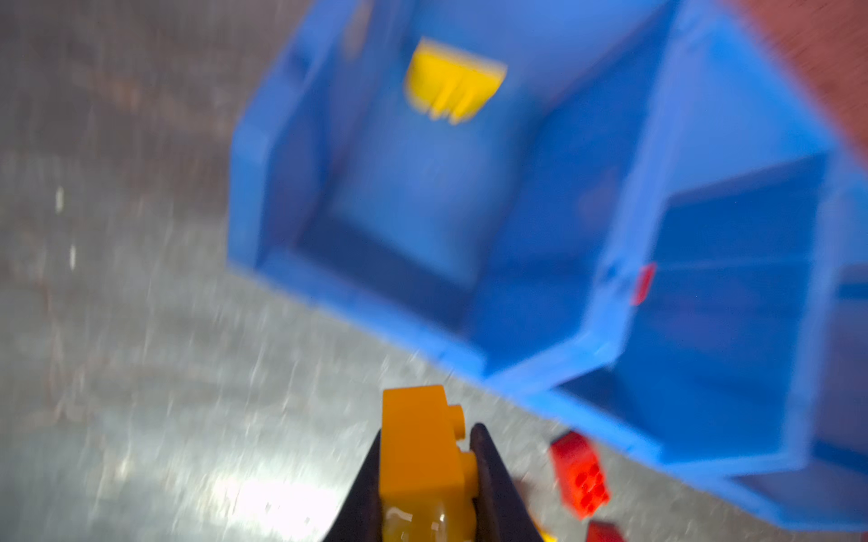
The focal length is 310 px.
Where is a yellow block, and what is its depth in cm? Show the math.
Position in the image: (453, 80)
Opposite edges: (407, 71), (489, 98)
Size in the image = √((489 − 407)² + (98 − 71)²) = 86 px
Actual size ≈ 6.0 cm
Distance from the camera = focal length × actual size / size in the image = 310 × 6.0 / 86 = 21.6 cm
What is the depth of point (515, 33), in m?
0.221
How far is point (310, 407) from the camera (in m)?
0.195
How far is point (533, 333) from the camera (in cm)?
15.2
